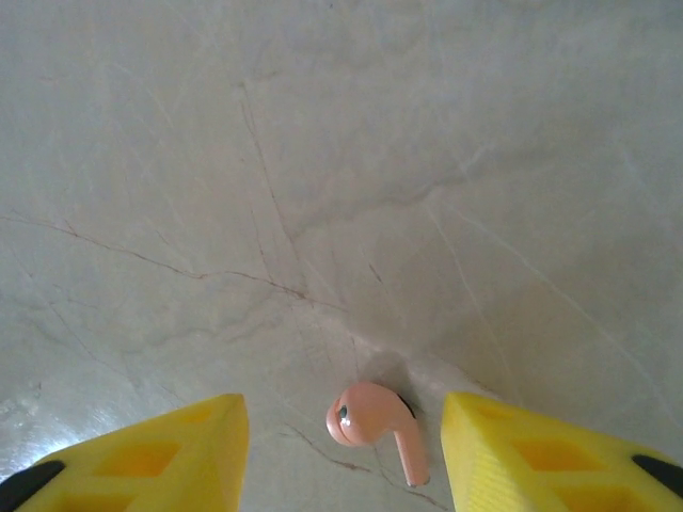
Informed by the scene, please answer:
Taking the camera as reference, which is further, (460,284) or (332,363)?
(332,363)

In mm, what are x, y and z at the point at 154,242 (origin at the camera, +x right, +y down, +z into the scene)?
(-60, -5, 137)

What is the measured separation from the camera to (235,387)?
0.448 ft

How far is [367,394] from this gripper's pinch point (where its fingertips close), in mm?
17

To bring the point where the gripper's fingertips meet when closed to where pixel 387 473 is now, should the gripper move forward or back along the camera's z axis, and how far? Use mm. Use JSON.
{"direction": "forward", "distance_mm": 26}

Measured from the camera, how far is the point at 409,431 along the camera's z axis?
10.9 centimetres

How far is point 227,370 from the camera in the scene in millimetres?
136

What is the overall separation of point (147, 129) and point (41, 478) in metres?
0.098

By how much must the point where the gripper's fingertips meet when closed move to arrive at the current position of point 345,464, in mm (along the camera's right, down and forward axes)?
(1, 27, 31)

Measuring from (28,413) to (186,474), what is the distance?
19.6 centimetres

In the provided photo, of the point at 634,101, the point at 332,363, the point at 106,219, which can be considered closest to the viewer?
the point at 634,101

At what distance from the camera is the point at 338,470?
0.126m

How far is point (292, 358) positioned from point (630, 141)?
96 mm

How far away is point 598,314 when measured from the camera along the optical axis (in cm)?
8.6

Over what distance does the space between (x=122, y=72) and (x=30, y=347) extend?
13.5cm

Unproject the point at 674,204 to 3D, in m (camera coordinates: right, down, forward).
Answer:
(0.062, -0.010, 0.076)

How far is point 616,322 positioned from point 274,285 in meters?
0.083

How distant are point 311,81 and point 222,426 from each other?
0.258 ft

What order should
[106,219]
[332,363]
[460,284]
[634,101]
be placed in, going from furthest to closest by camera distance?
[106,219]
[332,363]
[460,284]
[634,101]

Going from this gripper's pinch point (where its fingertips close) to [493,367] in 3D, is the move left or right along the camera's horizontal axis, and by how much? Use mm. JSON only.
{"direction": "right", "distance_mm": 35}

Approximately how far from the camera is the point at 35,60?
0.140 m

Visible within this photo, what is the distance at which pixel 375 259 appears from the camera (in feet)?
0.343

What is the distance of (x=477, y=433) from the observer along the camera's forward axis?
7.1cm

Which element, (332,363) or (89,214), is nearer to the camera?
(332,363)

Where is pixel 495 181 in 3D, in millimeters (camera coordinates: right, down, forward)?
(34, -16, 88)

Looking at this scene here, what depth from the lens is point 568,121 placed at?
0.080 metres

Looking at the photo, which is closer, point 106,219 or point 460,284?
point 460,284
